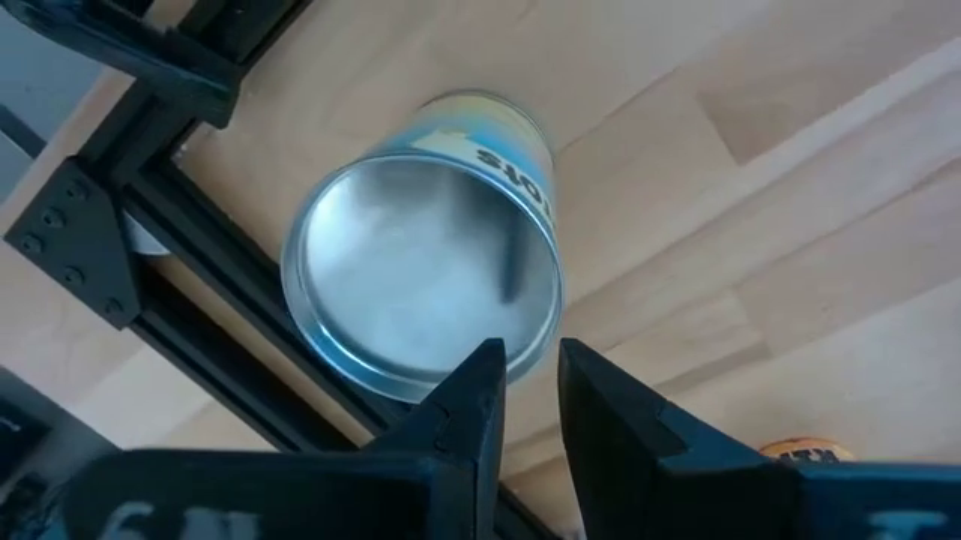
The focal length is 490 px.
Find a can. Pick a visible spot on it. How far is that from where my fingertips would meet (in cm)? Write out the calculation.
Where the fingertips would meet: pixel (530, 359), depth ≈ 11.0 cm
Can: pixel (422, 272), depth ≈ 11.8 cm
Ahead = object depth - fingertip depth = 11.8 - 11.0 = 0.8 cm
Right of the fingertips ≈ -2.5 cm
Down from the fingertips ≈ -2.0 cm
Straight-line distance = sqrt(ahead^2 + right^2 + down^2) = sqrt(0.8^2 + (-2.5)^2 + (-2.0)^2) = 3.3 cm
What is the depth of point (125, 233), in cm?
20.8
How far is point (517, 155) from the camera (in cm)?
12.7
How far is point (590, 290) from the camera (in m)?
0.220
